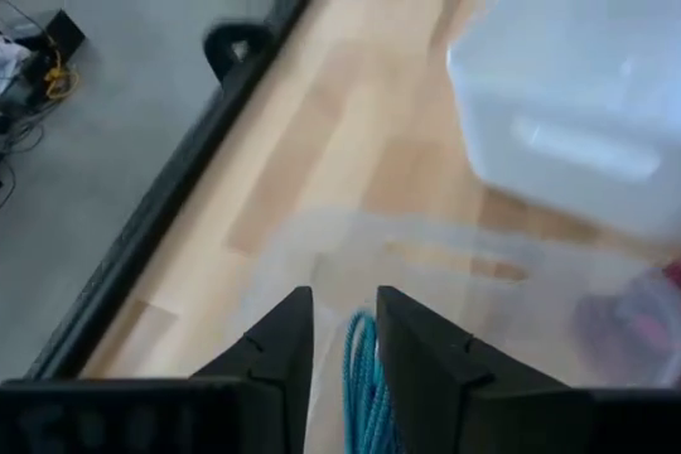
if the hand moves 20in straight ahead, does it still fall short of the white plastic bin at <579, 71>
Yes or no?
No.
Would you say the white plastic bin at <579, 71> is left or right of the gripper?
right
